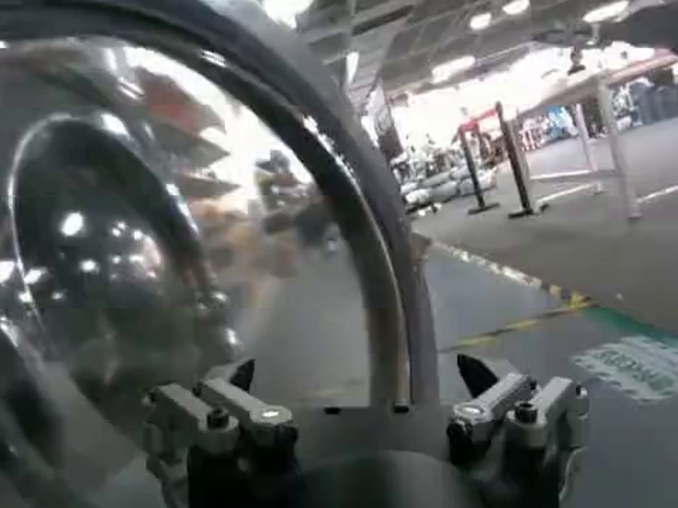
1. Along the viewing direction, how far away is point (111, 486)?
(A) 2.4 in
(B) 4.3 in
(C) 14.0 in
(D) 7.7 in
C
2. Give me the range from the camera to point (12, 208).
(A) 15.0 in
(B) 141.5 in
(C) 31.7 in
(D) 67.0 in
A
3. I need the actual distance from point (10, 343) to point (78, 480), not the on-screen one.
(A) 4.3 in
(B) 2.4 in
A
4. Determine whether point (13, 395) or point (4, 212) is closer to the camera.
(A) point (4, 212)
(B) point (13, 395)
B
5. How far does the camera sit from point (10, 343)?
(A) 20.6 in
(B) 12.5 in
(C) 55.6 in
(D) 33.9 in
B
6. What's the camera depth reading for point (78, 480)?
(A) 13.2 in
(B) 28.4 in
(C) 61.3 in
A
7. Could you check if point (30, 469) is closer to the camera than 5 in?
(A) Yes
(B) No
B
